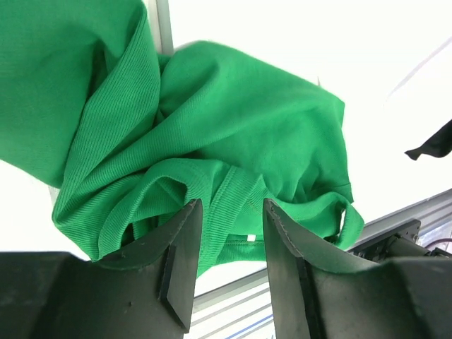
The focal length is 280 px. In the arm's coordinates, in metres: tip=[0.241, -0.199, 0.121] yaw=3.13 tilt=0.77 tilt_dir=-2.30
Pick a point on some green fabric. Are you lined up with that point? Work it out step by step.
Green fabric: at (138, 132)
Going straight down, the gripper lands at: (201, 184)
Gap right in the picture ≈ -0.027 m
Gap up in the picture ≈ 0.031 m
Picture right, in the arm's axes = (cos(yaw), sin(yaw)) = (cos(3.13), sin(3.13)) = (-1.000, 0.012)
Picture up, in the arm's axes = (-sin(yaw), cos(yaw)) = (-0.012, -1.000)
Move = gap right × picture right + gap up × picture up = -0.027 × (-1.000, 0.012) + 0.031 × (-0.012, -1.000) = (0.027, -0.031) m
Target = tip + move = (0.241, -0.199) + (0.027, -0.031) = (0.268, -0.230) m
Distance to move = √(0.027² + (-0.031)²) = 0.041 m
Lined up (within 0.02 m)? 0.041 ≥ 0.02, so no
